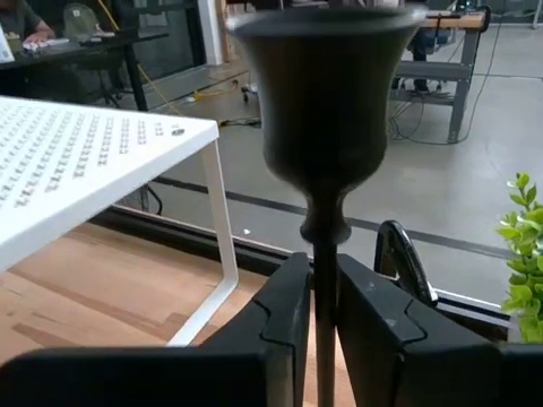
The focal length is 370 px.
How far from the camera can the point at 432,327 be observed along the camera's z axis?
0.202 ft

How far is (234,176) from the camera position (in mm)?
2497

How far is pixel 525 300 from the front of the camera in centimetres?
16.5

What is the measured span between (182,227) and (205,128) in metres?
0.17

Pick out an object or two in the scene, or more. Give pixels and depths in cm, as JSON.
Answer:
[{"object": "slim black candlestick", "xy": [326, 102], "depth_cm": 6.9}]

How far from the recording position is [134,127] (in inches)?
10.73

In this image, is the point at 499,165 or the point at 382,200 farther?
the point at 499,165

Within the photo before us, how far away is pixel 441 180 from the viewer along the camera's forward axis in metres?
2.22

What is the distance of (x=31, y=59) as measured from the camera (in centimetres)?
217.2

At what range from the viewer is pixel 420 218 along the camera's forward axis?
1883mm

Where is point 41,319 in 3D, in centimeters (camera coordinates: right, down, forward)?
(-20.1, 10.1, 32.7)

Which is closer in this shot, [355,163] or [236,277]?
[355,163]

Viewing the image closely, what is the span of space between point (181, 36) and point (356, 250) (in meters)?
4.74

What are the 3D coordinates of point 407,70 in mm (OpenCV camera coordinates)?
(1001, -974, 2618)

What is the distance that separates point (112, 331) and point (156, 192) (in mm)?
2177

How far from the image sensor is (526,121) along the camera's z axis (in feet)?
9.67

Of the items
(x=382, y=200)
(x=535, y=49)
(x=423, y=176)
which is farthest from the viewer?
(x=535, y=49)

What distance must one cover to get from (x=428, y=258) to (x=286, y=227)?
2.316 feet
